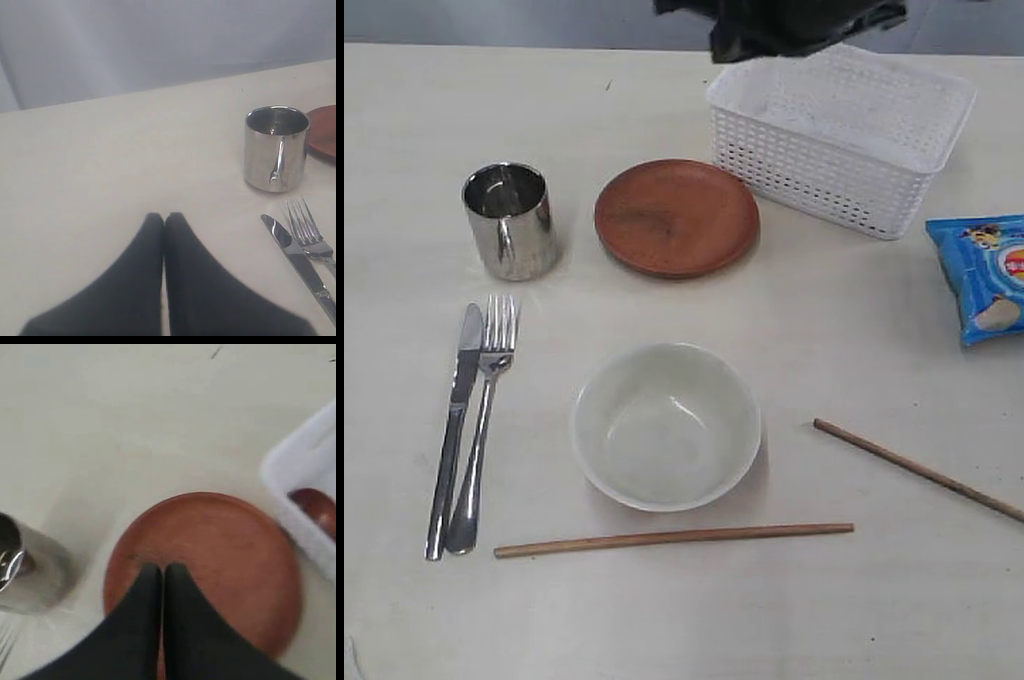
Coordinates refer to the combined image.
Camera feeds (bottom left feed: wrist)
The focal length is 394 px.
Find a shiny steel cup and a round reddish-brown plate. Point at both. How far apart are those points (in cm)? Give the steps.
Shiny steel cup: pixel (1, 561), depth ≈ 33.4 cm
Round reddish-brown plate: pixel (217, 558), depth ≈ 31.3 cm
Gap in the image plane ≈ 17.8 cm
Depth gap = 33.4 - 31.3 = 2.1 cm
Total distance = √(gap in the image plane² + depth gap²) = √(17.8² + 2.1²) = 17.9 cm
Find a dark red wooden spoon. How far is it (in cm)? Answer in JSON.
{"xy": [322, 512], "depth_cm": 29.0}
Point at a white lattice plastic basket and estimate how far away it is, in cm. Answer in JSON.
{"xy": [321, 429], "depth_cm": 28.2}
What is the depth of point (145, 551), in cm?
33.0
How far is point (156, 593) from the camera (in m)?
0.097
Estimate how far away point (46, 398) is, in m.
0.429
